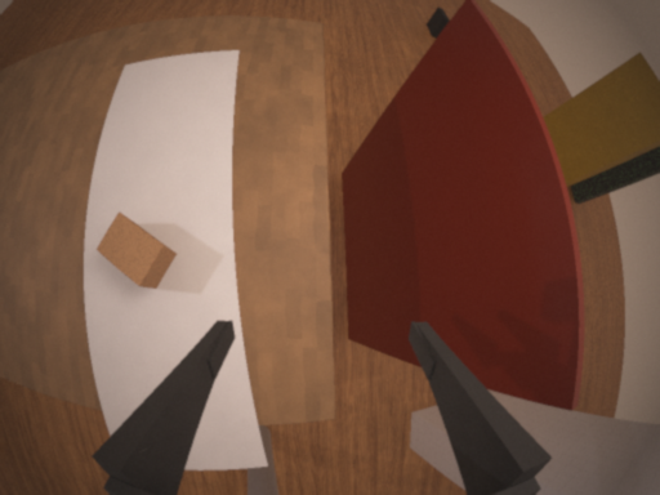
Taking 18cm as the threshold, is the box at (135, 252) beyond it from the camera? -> yes
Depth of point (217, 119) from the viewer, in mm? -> around 350mm
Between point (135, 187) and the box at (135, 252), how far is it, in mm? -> around 119mm
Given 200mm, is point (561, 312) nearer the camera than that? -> no
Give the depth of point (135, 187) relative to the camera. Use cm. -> around 30.3cm
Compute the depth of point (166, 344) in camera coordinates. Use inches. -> around 11.0in
